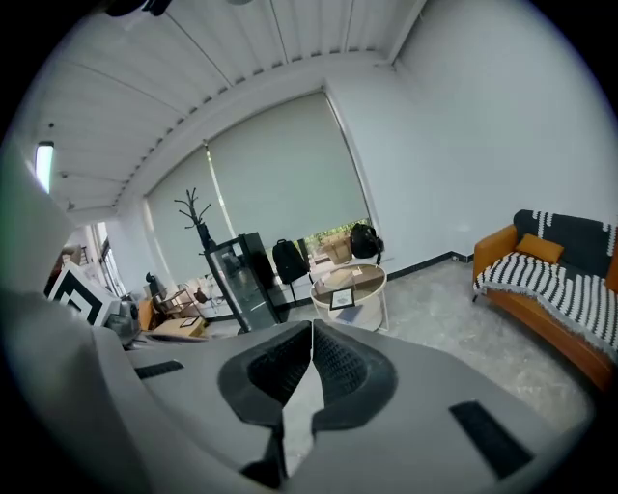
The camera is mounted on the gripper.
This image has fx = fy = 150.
Prompt: In this picture, how far from the camera is the spot at pixel (343, 138)?
Response: 1.60 metres

Prompt: Work out how far the spot at pixel (278, 287) is from the camera's viewpoint.
Response: 1.77 metres

Prompt: I'd like the distance from the camera to the spot at pixel (288, 315).
Response: 1.76 metres

Prompt: Report the depth value at the spot at pixel (265, 184).
Response: 1.77 metres

Prompt: What's the distance to the spot at pixel (312, 297) from the camera position?
Response: 1.08 metres

Prompt: Quick one: depth of the spot at pixel (326, 152)?
Response: 1.65 metres

Prompt: How far does the camera sit from the spot at pixel (430, 150)?
Response: 1.30 metres

